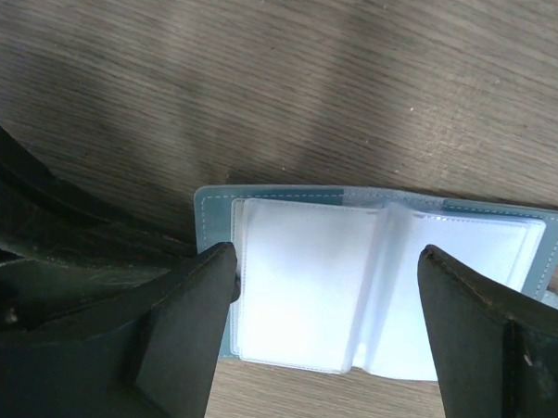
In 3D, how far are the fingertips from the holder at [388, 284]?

approximately 4.3cm

